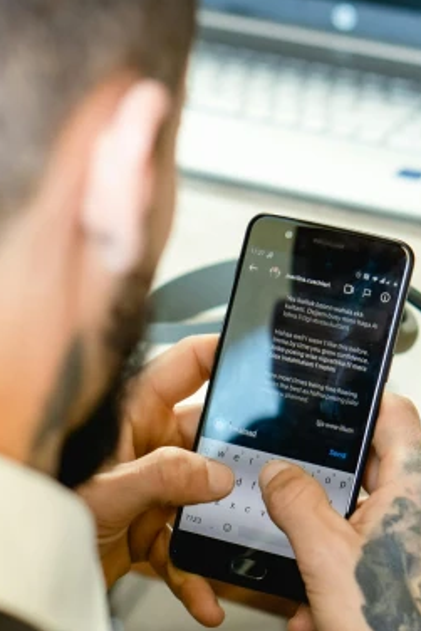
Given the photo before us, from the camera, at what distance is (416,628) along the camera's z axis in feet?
2.15

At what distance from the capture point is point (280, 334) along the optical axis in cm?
74

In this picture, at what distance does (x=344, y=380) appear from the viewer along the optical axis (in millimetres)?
727

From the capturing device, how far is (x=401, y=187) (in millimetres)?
990

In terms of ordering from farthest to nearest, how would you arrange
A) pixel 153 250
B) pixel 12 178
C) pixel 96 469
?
pixel 96 469, pixel 153 250, pixel 12 178

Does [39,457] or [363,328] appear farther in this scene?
[363,328]

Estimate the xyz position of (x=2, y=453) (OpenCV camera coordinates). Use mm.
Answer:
(-77, 51, 454)

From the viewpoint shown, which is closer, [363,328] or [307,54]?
[363,328]

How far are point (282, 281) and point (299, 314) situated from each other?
0.02 metres

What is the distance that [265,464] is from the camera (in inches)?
28.9

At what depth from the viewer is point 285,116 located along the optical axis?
1101 mm

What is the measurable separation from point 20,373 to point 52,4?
0.13 m

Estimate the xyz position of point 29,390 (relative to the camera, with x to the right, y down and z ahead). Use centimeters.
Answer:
(-7, 3, 46)

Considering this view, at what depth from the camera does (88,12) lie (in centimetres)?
44

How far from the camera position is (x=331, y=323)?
73cm

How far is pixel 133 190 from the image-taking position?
17.0 inches

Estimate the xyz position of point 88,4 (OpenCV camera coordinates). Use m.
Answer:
(-0.04, -0.11, 0.44)

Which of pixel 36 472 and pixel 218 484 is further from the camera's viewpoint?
pixel 218 484

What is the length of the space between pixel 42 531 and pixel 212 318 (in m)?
0.44

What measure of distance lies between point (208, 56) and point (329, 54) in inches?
4.7

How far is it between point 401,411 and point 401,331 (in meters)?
0.12

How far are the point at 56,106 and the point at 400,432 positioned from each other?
1.12 ft

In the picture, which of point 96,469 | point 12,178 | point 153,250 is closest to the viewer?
point 12,178
